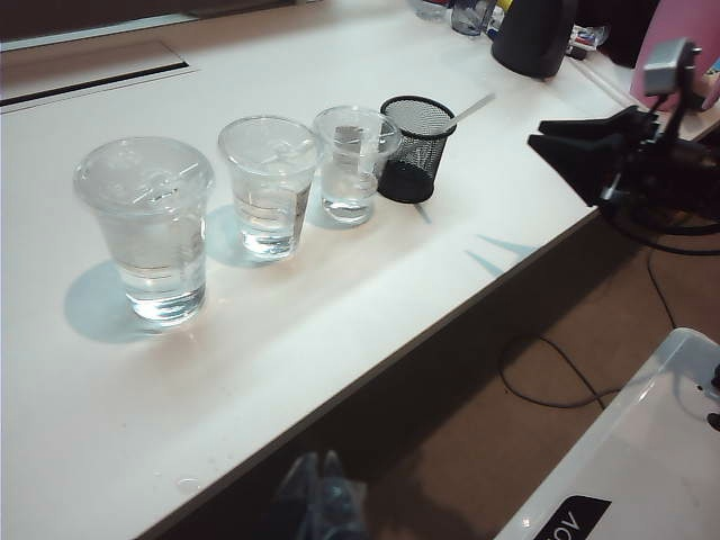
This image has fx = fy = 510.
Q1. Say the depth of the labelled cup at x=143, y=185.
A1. 37.6 centimeters

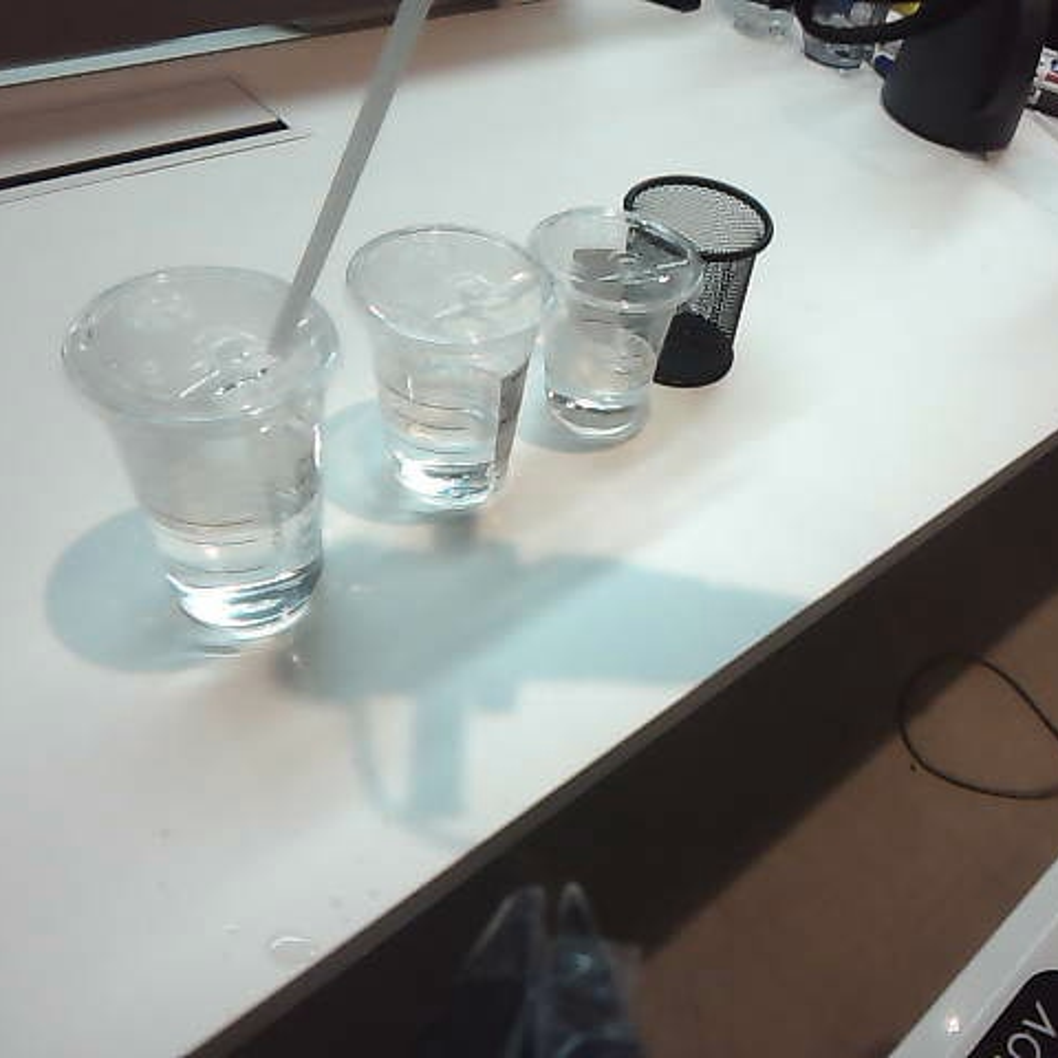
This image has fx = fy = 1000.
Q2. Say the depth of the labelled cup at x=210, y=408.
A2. 36.2 centimeters

